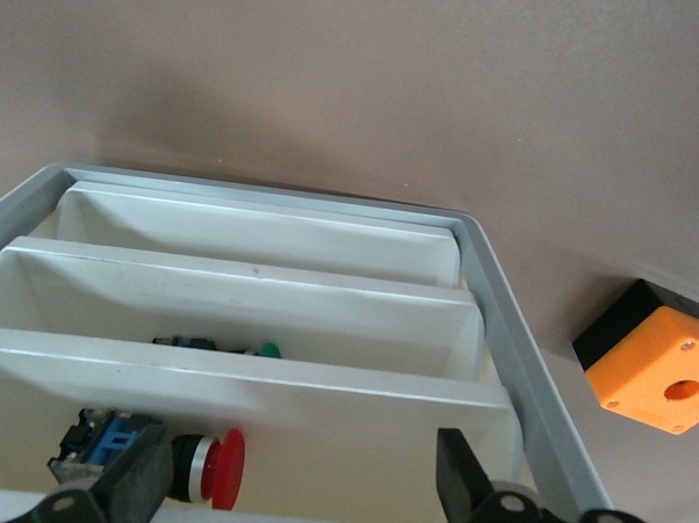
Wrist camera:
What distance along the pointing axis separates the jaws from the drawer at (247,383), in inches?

About 1.0 inches

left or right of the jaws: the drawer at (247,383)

Left

